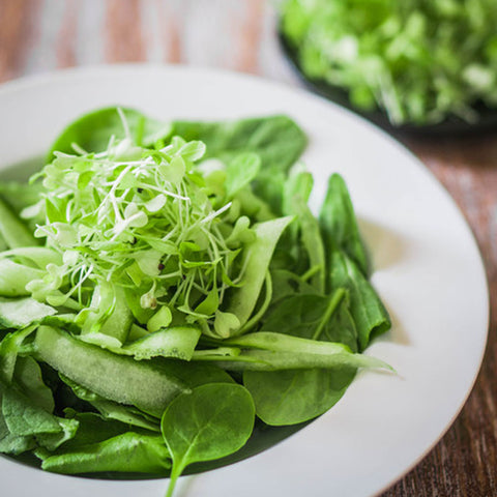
Of the baby spinach leaf at 111,456 and the spinach leaf at 256,140, the more distant from the viewpoint is the spinach leaf.
The z-distance from the camera to the green vegetable slice at 108,372 is 35.5 centimetres.
The straight-line distance between pixel 29,303 and the green vegetable slice at 108,372 is 4.2 centimetres.
